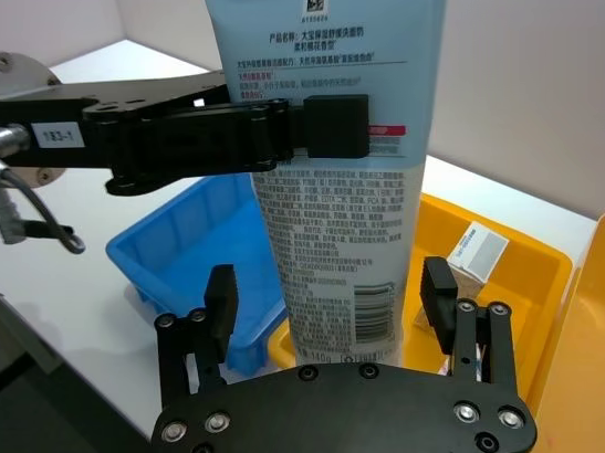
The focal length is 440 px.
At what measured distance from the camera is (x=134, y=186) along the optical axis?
120 mm

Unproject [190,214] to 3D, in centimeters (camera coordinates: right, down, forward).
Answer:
(-12.3, -1.3, 48.3)

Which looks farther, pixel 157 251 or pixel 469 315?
pixel 157 251

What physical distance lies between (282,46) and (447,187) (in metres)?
0.493

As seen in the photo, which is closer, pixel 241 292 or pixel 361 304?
pixel 361 304

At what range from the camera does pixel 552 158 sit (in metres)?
0.502

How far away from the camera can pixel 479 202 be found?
1.788 ft

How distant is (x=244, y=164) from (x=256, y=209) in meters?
0.439

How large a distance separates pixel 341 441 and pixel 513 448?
0.039 meters

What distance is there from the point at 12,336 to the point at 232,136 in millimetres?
1151

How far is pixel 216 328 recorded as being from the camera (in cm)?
15.3

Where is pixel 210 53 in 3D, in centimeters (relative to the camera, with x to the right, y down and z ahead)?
(-16.4, -31.1, 78.0)

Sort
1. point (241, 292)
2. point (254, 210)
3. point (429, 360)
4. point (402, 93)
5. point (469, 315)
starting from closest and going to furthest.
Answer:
1. point (402, 93)
2. point (469, 315)
3. point (429, 360)
4. point (241, 292)
5. point (254, 210)

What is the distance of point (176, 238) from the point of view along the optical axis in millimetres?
479

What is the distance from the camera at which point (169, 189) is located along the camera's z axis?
58.1cm

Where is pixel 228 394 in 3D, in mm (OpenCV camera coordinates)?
(-20, 45, 117)

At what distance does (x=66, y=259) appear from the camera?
0.493 meters

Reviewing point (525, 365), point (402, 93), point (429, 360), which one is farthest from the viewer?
point (429, 360)

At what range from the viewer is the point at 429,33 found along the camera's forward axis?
103 millimetres

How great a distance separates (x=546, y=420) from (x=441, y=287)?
0.278m

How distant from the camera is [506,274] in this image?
1.404 ft

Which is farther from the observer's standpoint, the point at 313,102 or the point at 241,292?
the point at 241,292

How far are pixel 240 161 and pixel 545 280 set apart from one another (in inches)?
15.30
